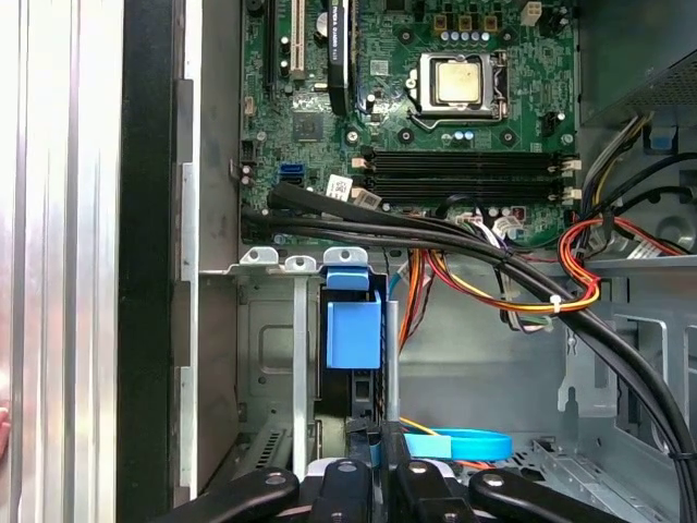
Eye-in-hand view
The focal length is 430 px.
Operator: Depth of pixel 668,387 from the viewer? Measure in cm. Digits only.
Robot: 20.2
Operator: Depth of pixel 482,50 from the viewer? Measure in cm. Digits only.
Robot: 31.6
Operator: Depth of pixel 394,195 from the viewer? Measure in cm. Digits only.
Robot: 30.8
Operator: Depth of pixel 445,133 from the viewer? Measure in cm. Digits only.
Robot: 31.5
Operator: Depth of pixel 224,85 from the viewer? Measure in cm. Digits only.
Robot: 28.1
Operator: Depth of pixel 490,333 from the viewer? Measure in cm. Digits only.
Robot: 32.8
